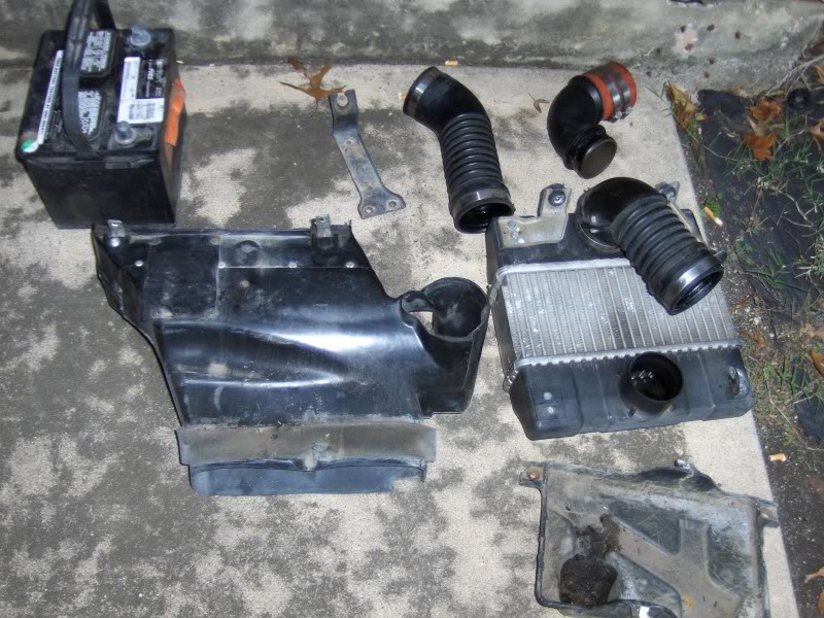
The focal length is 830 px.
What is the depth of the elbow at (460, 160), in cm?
128.3
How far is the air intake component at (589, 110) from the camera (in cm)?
133.1
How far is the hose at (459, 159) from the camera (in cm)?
128.3
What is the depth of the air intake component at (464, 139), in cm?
128.3
